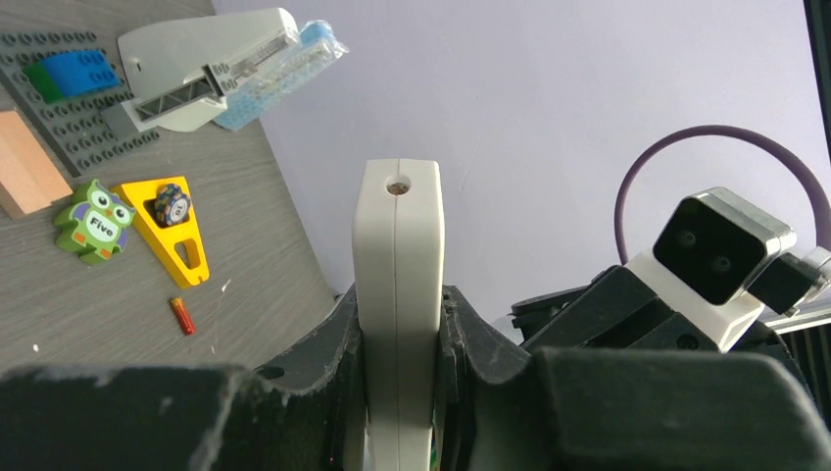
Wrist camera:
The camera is 14.0 inches above the table.
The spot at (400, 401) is 12.4 inches above the table.
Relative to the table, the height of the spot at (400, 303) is 12.9 inches.
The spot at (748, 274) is 17.8 inches above the table.
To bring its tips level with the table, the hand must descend 12.5 inches.
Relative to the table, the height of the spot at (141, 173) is 0.0 inches.
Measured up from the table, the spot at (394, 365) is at 12.6 inches.
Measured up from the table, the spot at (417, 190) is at 13.4 inches.
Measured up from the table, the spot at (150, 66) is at 1.3 inches.
